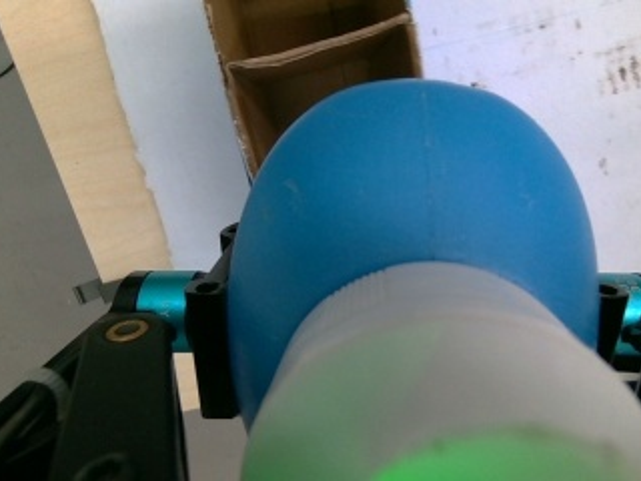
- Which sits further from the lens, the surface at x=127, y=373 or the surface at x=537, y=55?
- The surface at x=537, y=55
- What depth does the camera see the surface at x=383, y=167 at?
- 8.8 cm
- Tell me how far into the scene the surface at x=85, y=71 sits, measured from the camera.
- 39.6 cm
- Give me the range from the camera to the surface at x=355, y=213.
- 8.6 cm
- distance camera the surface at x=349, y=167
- 8.9 cm
